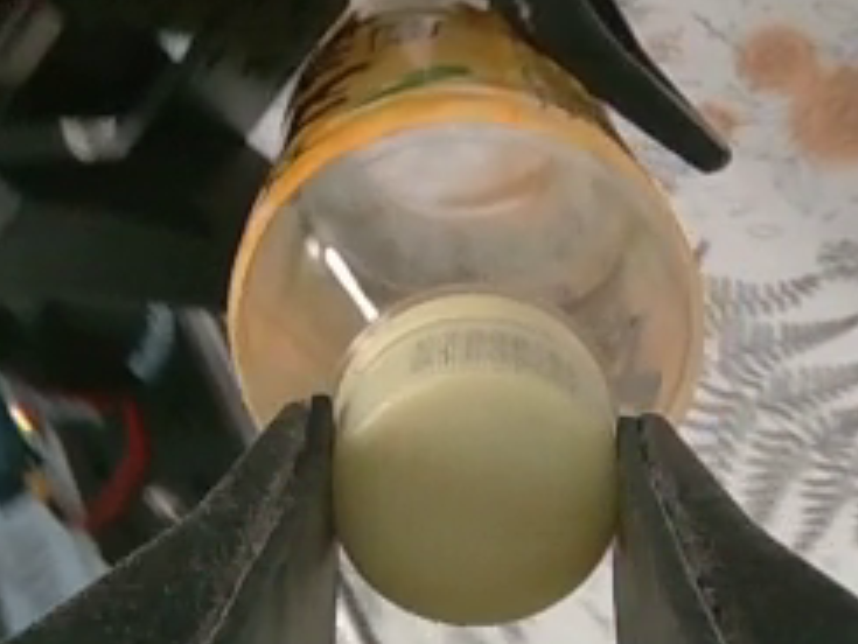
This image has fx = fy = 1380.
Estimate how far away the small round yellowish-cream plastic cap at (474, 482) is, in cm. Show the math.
Physical size ≈ 3.4 cm
Endpoints: (474, 295), (474, 624)
Size in pixels = 624 - 295 = 329 px
Distance = focal length × physical size / size in pixels = 1380 × 3.4 / 329 = 14.3 cm
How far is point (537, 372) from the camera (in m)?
0.14
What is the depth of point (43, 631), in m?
0.09
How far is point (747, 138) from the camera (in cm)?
53.5
